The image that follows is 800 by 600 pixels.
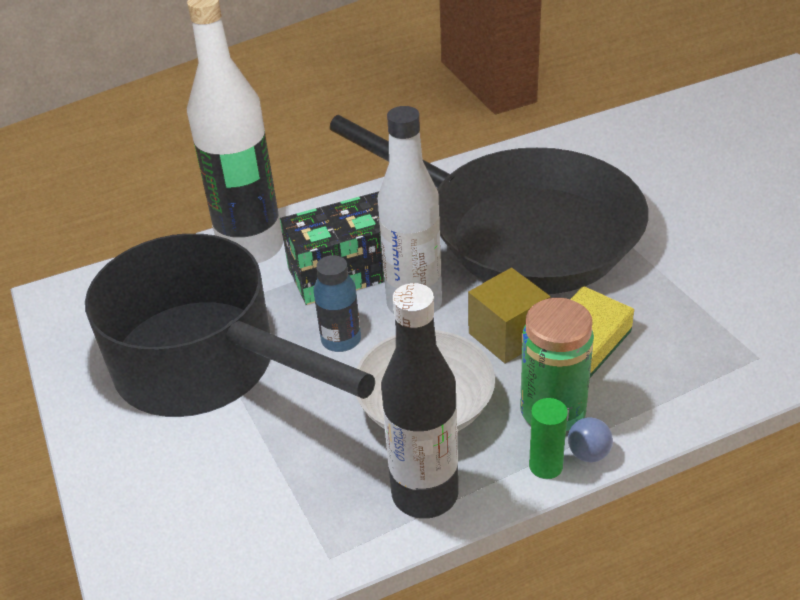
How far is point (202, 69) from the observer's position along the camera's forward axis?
1007 millimetres

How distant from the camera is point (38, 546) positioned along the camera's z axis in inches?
76.53

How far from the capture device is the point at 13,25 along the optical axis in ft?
9.735

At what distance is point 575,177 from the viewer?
1200 mm

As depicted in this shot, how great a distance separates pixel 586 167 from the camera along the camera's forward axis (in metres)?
1.192

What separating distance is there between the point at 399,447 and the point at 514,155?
508 millimetres

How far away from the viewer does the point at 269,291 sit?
110.8 cm

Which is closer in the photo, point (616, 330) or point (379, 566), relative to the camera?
point (379, 566)

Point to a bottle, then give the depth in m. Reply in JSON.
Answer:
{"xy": [409, 211], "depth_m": 0.969}

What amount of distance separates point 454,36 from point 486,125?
0.335 metres

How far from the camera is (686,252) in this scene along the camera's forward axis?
112.0 cm

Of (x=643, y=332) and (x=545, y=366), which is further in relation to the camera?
(x=643, y=332)

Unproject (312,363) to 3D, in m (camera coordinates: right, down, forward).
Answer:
(-0.075, 0.054, 0.861)

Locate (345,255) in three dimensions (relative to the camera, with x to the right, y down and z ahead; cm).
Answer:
(-5.8, -4.7, 106.4)

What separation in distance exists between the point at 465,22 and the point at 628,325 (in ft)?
7.075

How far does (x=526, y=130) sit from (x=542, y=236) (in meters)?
1.855

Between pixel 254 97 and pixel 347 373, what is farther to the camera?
pixel 254 97

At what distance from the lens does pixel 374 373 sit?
3.194ft
